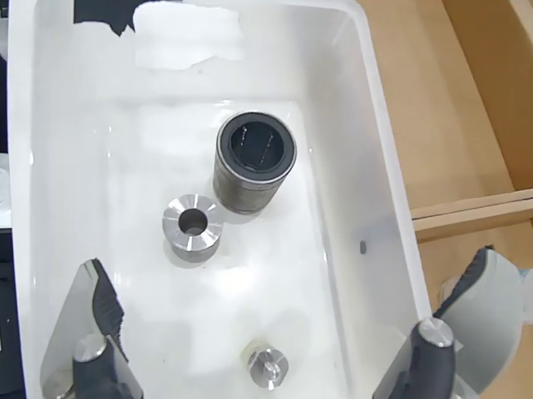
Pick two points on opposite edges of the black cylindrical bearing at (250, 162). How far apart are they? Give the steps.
Physical size ~ 4.8 cm
Edges: (215, 159), (291, 167)
Size in the image = sqrt((291 - 215)**2 + (167 - 159)**2) = 76 px
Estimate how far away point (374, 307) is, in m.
0.210
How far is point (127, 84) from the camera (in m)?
0.237
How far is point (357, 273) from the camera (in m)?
0.228
